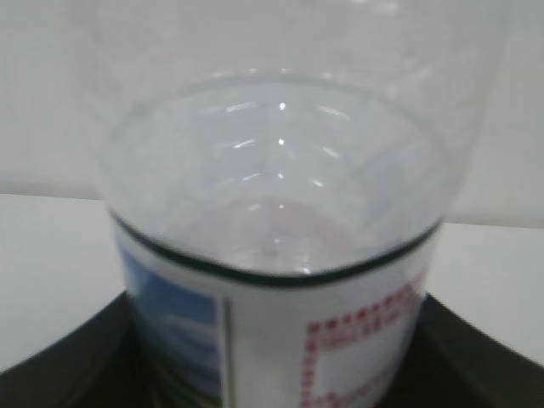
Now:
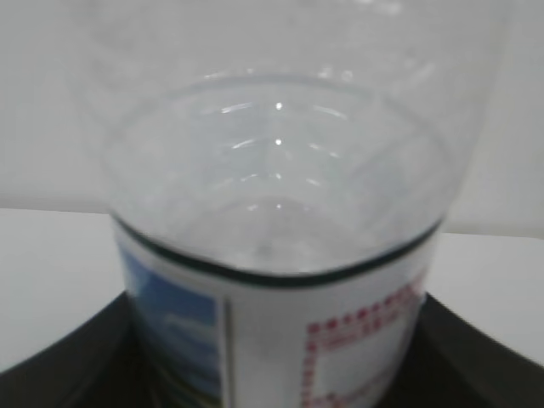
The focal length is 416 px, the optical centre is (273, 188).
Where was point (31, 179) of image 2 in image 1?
[71, 170]
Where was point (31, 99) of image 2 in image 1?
[70, 96]
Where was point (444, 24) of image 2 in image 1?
[468, 22]
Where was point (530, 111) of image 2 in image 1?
out of view
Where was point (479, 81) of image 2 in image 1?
[503, 77]
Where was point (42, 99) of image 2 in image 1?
[80, 96]
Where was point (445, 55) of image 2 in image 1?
[469, 52]
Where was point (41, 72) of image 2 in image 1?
[79, 71]
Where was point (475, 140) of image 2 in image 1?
[497, 135]
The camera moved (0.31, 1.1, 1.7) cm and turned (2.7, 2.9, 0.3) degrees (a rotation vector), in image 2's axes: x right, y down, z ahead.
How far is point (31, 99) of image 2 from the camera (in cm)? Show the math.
In image 1: (70, 96)
Lens distortion: small
With the camera's turn undone = (70, 96) rotated by (-2.7, -2.9, -0.3) degrees = (45, 115)
Shift in y = 115 - 99 = 16 px
Pixels from centre = 115 - 188 = -73 px
Depth = (focal length · move down - pixels from centre · move ahead) / shift = (416 · 1.1 - (-73) · 1.7) / 16 = (457.6 - (-124.1)) / 16 = 581.7 / 16 = 36.4 cm
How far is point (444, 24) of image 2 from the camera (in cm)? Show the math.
In image 1: (468, 22)
Lens distortion: small
With the camera's turn undone = (468, 22) rotated by (-2.7, -2.9, -0.3) degrees = (439, 47)
Shift in y = 47 - 24 = 23 px
Pixels from centre = 47 - 188 = -141 px
Depth = (focal length · move down - pixels from centre · move ahead) / shift = (416 · 1.1 - (-141) · 1.7) / 23 = (457.6 - (-239.7)) / 23 = 697.3 / 23 = 30.3 cm
